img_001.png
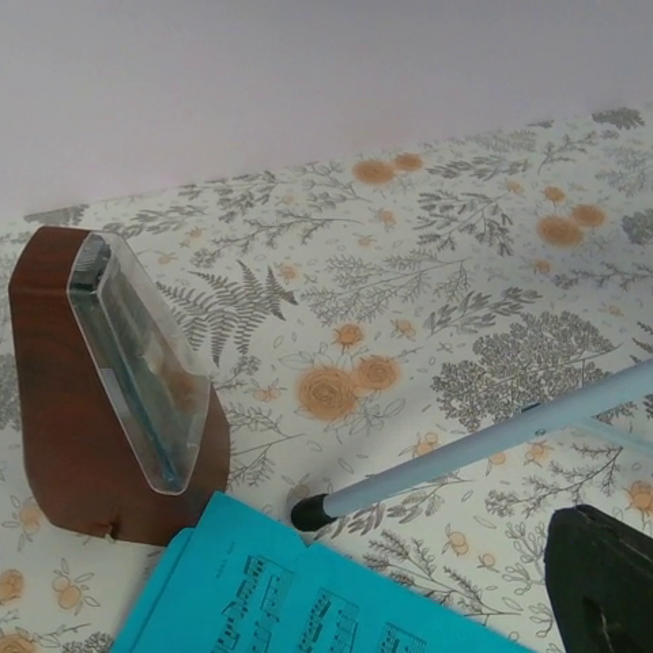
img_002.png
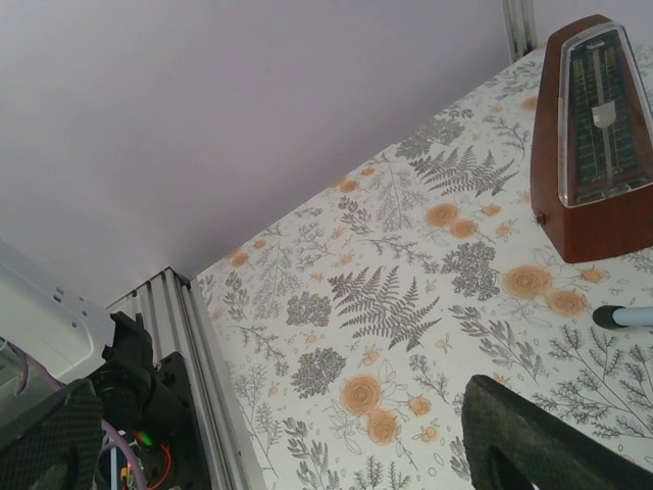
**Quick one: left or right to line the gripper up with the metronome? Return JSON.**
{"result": "right"}

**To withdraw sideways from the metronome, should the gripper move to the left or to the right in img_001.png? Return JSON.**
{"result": "right"}

